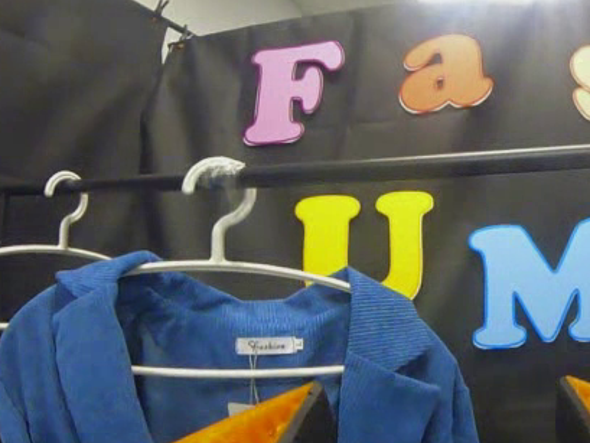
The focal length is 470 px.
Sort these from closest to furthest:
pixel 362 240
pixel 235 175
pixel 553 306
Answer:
pixel 235 175, pixel 553 306, pixel 362 240

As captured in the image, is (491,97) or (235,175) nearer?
(235,175)

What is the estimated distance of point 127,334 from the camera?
0.35 m

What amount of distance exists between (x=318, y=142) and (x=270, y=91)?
0.23m

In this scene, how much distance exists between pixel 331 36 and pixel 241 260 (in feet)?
2.36

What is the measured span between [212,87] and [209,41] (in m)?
0.21

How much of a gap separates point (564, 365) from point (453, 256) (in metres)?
0.36

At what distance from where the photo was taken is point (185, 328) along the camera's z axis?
370 millimetres

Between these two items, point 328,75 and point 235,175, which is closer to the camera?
point 235,175

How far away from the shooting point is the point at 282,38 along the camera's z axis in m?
1.26

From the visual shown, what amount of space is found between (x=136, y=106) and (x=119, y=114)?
0.265 ft

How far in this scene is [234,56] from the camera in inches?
51.99

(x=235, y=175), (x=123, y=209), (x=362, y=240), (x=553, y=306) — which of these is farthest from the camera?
(x=123, y=209)

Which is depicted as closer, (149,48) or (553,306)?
(553,306)

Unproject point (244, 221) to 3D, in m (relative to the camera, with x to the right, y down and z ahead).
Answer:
(-0.130, 0.002, 1.171)

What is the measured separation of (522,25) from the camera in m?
0.95

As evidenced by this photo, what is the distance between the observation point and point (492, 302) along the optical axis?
2.863 feet

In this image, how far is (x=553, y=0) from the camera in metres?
0.93

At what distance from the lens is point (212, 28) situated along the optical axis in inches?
96.32

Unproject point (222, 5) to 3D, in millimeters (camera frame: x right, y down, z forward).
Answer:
(-519, -1413, 2480)

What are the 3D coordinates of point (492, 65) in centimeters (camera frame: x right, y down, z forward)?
(45.9, -42.7, 97.4)

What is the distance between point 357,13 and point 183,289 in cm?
110.3

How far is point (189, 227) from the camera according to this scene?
1207 millimetres
